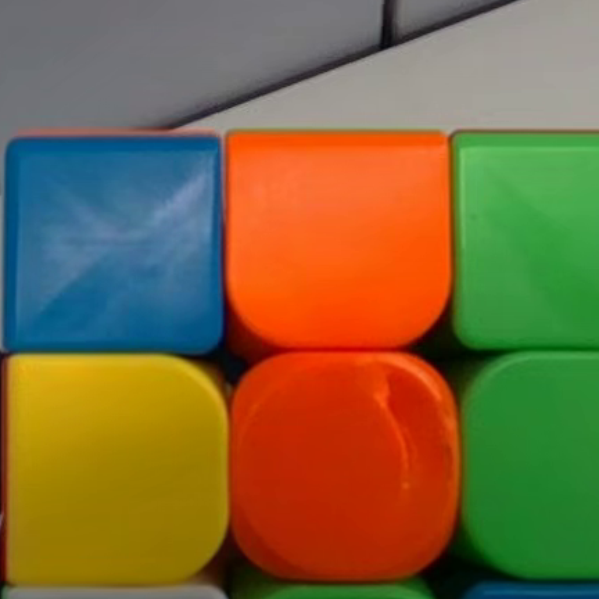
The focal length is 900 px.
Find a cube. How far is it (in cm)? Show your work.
Position in the image: (110, 197)
Edges: (4, 244), (221, 244)
Apparent span = 221 - 4 = 217 px
Real span ~ 1.9 cm
Depth = focal length * real span / apparent span = 900 * 1.9 / 217 = 7.9 cm
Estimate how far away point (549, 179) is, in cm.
7.9
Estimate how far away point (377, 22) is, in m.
0.224
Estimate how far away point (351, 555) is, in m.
0.078
